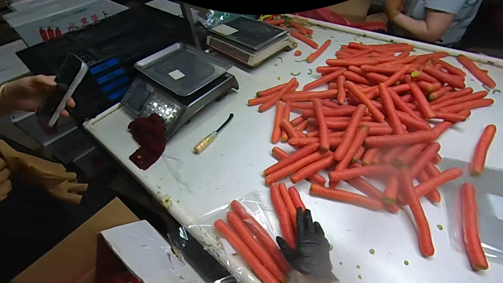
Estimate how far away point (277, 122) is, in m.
0.731
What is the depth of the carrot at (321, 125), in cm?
64.8
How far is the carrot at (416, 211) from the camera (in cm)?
49.4
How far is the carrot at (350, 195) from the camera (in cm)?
55.6
